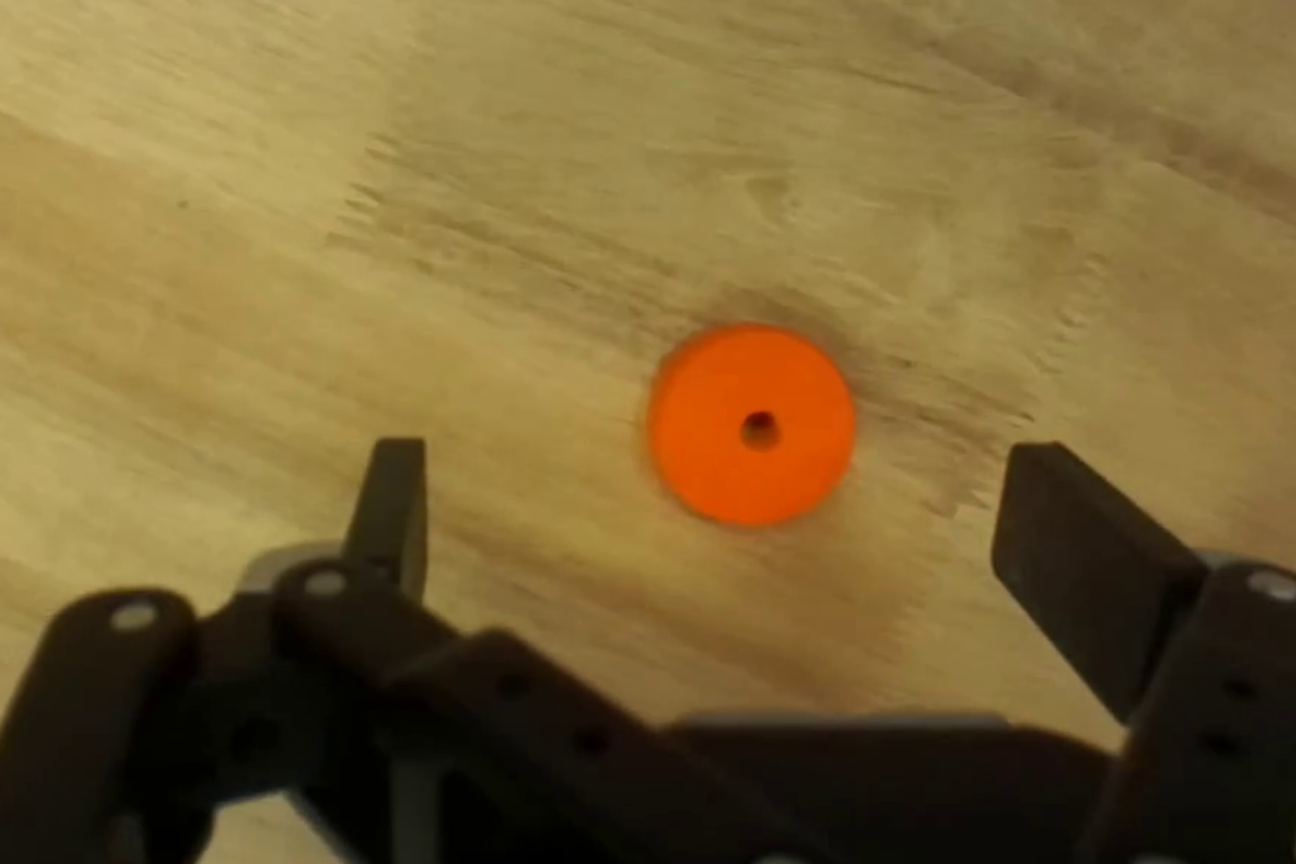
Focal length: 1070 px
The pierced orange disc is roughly 38 mm across.
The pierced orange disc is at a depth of 192 mm.
